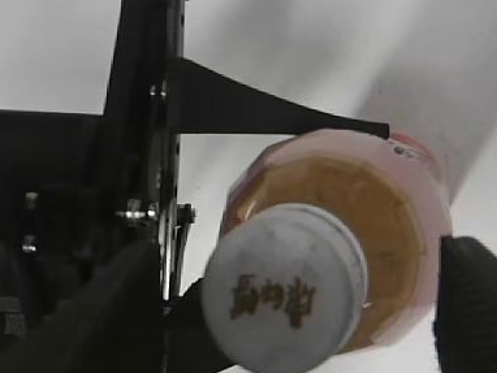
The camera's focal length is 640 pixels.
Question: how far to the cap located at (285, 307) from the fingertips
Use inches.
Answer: 0.2 inches

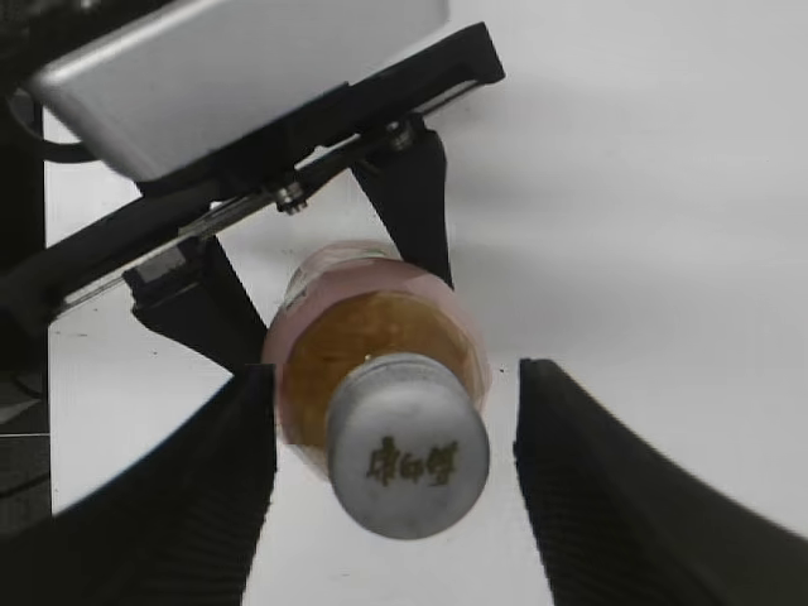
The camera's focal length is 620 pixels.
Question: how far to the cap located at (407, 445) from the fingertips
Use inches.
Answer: 0.3 inches

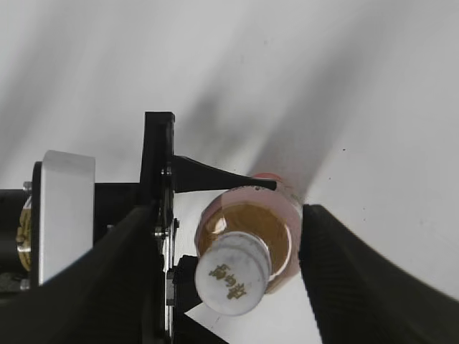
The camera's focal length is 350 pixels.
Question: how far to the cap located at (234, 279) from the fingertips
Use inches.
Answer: 1.5 inches

